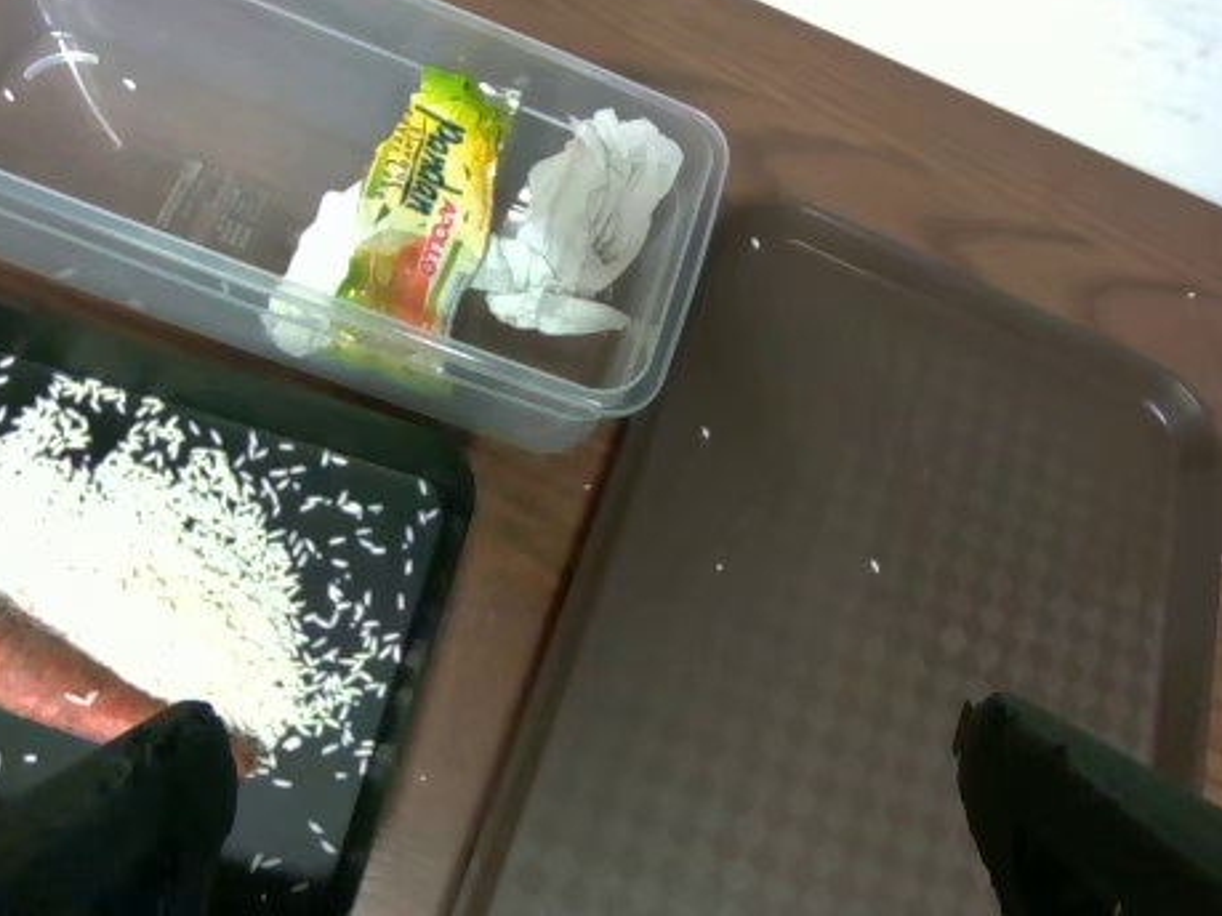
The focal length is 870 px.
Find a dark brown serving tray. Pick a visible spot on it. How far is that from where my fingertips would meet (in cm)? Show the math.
Where the fingertips would meet: at (580, 744), depth ~ 9.5 cm
Dark brown serving tray: at (906, 533), depth ~ 40.7 cm
Ahead = object depth - fingertip depth = 40.7 - 9.5 = 31.2 cm
Right of the fingertips ~ 15.0 cm
Down from the fingertips ~ 1.1 cm
Distance = sqrt(ahead**2 + right**2 + down**2) = sqrt(31.2**2 + 15.0**2 + 1.1**2) = 34.6 cm
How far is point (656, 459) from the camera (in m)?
0.39
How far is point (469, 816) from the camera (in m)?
0.34
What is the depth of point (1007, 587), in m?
0.41
